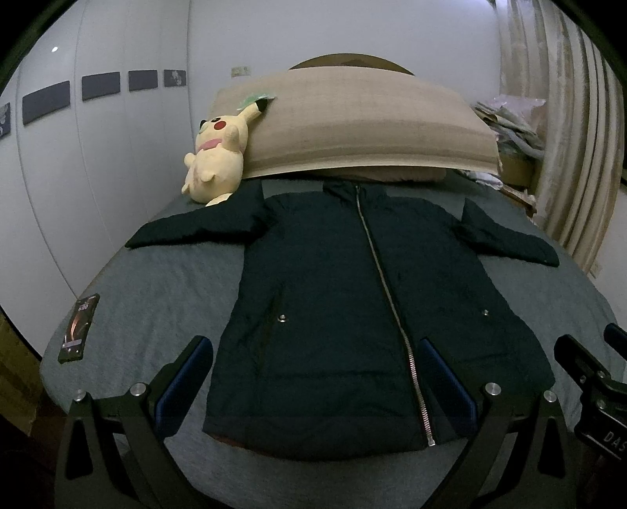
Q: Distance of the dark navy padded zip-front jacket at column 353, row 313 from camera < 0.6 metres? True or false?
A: True
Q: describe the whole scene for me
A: A wide-angle view of a bedroom, with a dark zip-front jacket spread out on a grey-covered bed and black gripper parts along the bottom and right edges. A Pikachu plush leans by a beige headboard or cushion at the far end, and a dark phone-like slab lies near the left edge of the bed. White panels line the left wall and light curtains hang on the right.
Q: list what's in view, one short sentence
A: A dark jacket, a grey-covered bed, a Pikachu plush, a dark phone-like slab, a beige headboard or cushion, curtains, white panels and black gripper parts.
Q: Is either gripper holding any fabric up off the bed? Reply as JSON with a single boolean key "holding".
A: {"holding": false}
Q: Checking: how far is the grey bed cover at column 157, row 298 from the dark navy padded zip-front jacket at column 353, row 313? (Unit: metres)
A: Approx. 0.305 metres
